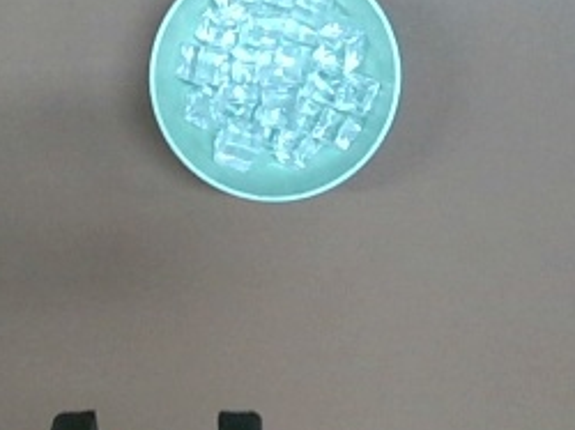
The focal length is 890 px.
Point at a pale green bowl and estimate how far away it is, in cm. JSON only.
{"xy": [267, 180], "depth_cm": 50.7}
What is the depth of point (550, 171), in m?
0.533
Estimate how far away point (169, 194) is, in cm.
54.6
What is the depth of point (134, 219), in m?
0.549
